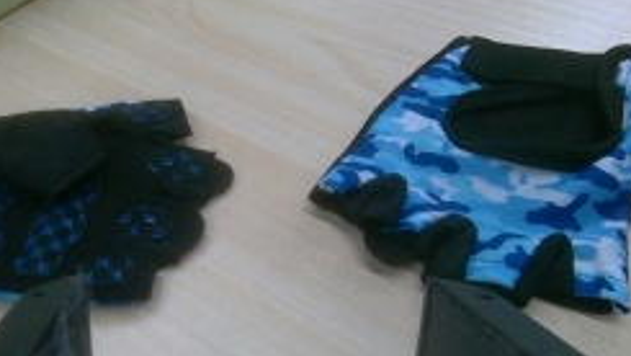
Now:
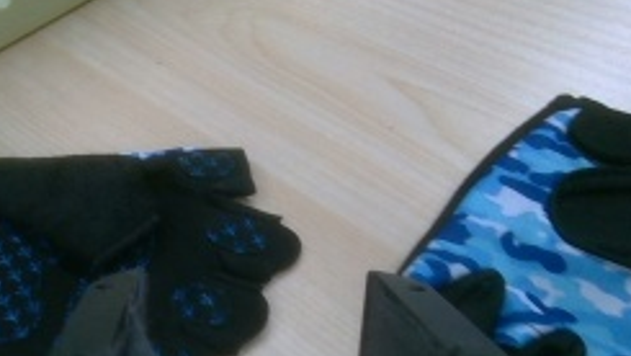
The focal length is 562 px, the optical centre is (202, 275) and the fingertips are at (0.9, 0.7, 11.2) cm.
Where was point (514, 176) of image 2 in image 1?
[415, 101]
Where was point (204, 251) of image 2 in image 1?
[146, 180]
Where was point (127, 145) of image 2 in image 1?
[77, 103]
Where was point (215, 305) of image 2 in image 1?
[156, 223]
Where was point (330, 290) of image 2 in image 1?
[260, 207]
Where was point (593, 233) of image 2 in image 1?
[482, 139]
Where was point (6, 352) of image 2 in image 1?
out of view
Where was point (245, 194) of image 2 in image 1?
[183, 136]
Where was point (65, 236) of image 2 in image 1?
[21, 175]
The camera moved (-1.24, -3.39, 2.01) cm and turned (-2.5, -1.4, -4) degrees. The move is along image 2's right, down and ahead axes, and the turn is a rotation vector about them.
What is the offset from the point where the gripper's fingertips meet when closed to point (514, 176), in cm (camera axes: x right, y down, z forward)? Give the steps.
Match in image 1: (415, 101)
Lens distortion: small
Without the rotation = (415, 101) rotated by (2.5, 1.4, 4) degrees = (447, 88)
Disparity in y = 88 - 176 = -88 px
Pixels from centre = 88 - 275 = -187 px
Depth = (focal length * move down - pixels from centre * move ahead) / disparity = (562 * (-3.39) - (-187) * 2.01) / (-88) = (-1905.18 - (-375.87)) / (-88) = -1529.31 / (-88) = 17.4 cm
Right of the camera = (x - centre x) * depth / focal length = (514 - 202) * 17.4 / 562 = 9.7 cm
Down from the camera = (y - centre y) * depth / focal length = (176 - 275) * 17.4 / 562 = -3.1 cm
Offset = (right, down, depth) - fingertips = (9.7, -3.1, 17.4) - (0.9, 0.7, 11.2) = (8.8, -3.8, 6.2) cm
Is that point where the fingertips would close? no
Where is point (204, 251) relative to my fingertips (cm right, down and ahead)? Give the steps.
Match in image 1: (146, 180)
Lens distortion: small
Without the rotation = (146, 180) rotated by (2.5, 1.4, 4) degrees = (167, 152)
Disparity in y = 152 - 251 = -99 px
Pixels from centre = 152 - 275 = -123 px
Depth = (focal length * move down - pixels from centre * move ahead) / disparity = (562 * (-3.39) - (-123) * 2.01) / (-99) = (-1905.18 - (-247.23)) / (-99) = -1657.95 / (-99) = 16.7 cm
Right of the camera = (x - centre x) * depth / focal length = (204 - 202) * 16.7 / 562 = 0.1 cm
Down from the camera = (y - centre y) * depth / focal length = (251 - 275) * 16.7 / 562 = -0.7 cm
Offset = (right, down, depth) - fingertips = (0.1, -0.7, 16.7) - (0.9, 0.7, 11.2) = (-0.8, -1.4, 5.5) cm
Is that point where the fingertips would close? no
